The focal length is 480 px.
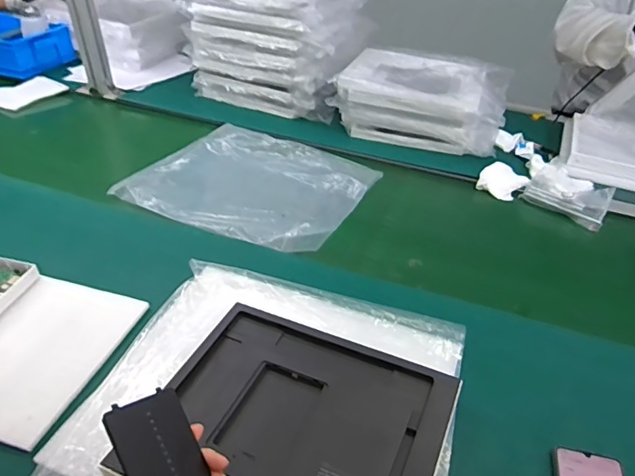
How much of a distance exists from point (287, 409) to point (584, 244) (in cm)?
61.9

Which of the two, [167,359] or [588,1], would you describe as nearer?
[167,359]

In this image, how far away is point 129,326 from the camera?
0.618 meters

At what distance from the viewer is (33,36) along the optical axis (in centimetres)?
129.9

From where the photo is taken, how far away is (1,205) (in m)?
0.842

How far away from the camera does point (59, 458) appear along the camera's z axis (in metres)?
0.465

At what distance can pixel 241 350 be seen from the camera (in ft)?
1.870

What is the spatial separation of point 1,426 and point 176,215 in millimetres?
421

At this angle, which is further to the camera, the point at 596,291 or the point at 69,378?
the point at 596,291

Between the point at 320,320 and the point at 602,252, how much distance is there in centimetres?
52.1

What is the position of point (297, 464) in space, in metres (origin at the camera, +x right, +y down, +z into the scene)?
(-0.020, 0.223, 0.451)

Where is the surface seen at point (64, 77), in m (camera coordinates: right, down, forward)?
(-0.637, -0.397, 1.315)

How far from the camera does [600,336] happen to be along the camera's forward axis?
63.9 centimetres

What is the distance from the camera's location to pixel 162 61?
1.388 meters

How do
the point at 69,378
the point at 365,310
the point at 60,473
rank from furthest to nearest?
the point at 365,310
the point at 69,378
the point at 60,473

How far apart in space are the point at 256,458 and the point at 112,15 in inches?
53.82

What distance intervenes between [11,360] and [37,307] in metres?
0.085

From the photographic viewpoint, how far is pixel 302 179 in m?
0.960

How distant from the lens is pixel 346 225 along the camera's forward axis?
836 millimetres

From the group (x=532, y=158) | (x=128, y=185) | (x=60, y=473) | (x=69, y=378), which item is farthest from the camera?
(x=532, y=158)

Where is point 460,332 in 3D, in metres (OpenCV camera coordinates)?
(0.186, 0.124, 0.605)

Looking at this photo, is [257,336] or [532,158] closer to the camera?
[257,336]

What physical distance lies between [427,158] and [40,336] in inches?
30.51
